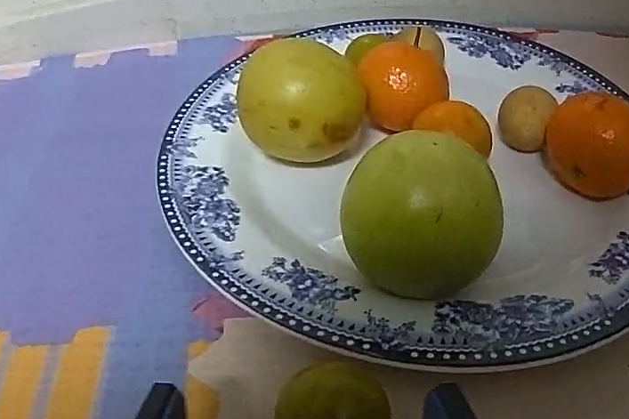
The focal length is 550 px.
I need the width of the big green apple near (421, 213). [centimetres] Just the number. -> 4.8
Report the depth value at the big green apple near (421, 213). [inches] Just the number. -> 5.7
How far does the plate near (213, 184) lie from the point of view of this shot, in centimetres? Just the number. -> 20.1
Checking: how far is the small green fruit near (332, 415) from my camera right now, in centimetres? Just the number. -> 12.2
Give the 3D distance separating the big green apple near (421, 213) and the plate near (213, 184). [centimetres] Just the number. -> 8.7
